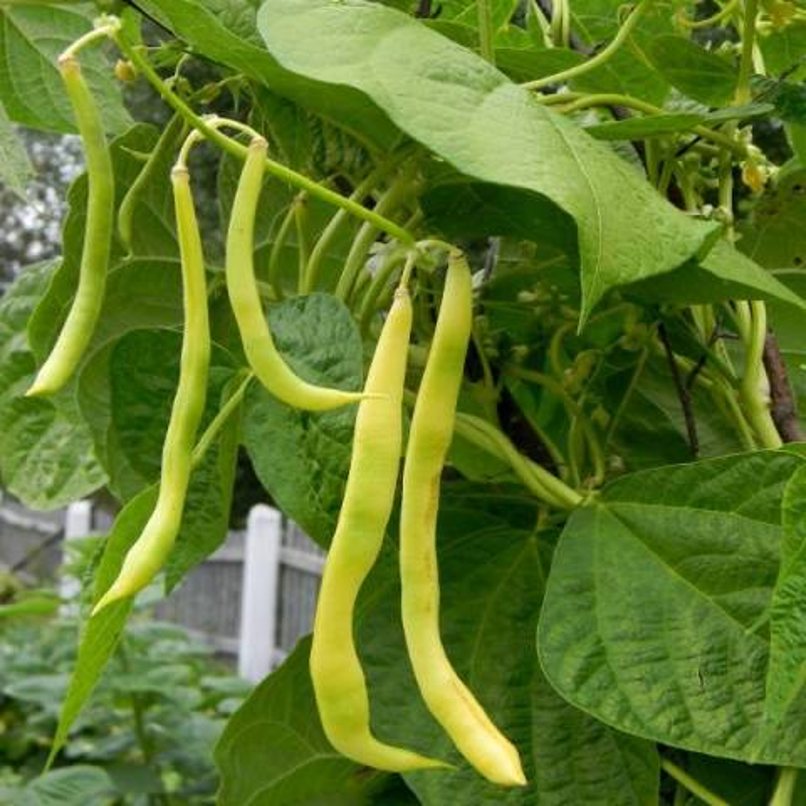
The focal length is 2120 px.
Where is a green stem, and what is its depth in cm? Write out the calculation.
Location: (244, 151)
Edges: (113, 34), (412, 242)
Apparent span = sqrt((412 - 113)^2 + (242 - 34)^2) = 364 px
Physical span ≈ 10.7 cm
Distance = focal length * physical span / apparent span = 2120 * 10.7 / 364 = 62.3 cm
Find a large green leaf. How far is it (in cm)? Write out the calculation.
Location: (304, 435)
Edges: (301, 526), (314, 294)
Apparent span = sqrt((314 - 301)^2 + (526 - 294)^2) = 232 px
Physical span ≈ 7.3 cm
Distance = focal length * physical span / apparent span = 2120 * 7.3 / 232 = 66.7 cm
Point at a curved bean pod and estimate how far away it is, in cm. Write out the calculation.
Location: (425, 539)
Edges: (450, 257), (486, 776)
Apparent span = sqrt((486 - 450)^2 + (776 - 257)^2) = 520 px
Physical span ≈ 14.9 cm
Distance = focal length * physical span / apparent span = 2120 * 14.9 / 520 = 60.7 cm
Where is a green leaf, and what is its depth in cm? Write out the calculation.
Location: (111, 565)
Edges: (51, 759), (235, 427)
Apparent span = sqrt((235 - 51)^2 + (759 - 427)^2) = 380 px
Physical span ≈ 12.4 cm
Distance = focal length * physical span / apparent span = 2120 * 12.4 / 380 = 69.2 cm
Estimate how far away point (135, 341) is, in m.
0.75
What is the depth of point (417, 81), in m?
0.59
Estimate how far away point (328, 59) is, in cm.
59.0
